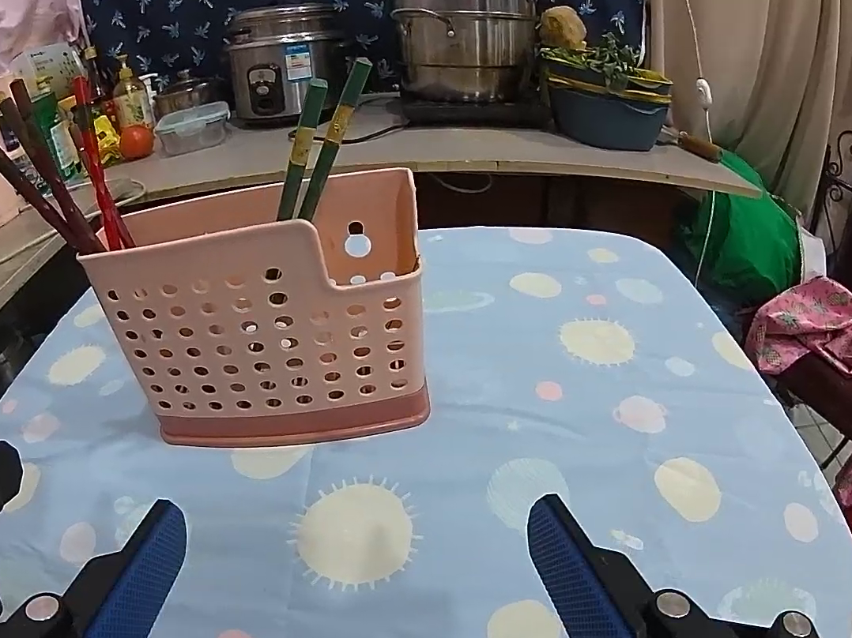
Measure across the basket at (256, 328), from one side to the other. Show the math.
Real span ~ 15.9 cm
Opposite edges: (242, 190), (280, 444)
Span in pixels = sqrt((280 - 242)**2 + (444 - 190)**2) = 257 px
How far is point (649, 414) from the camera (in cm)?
28.6
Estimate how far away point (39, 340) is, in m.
0.645
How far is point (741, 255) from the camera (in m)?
0.718
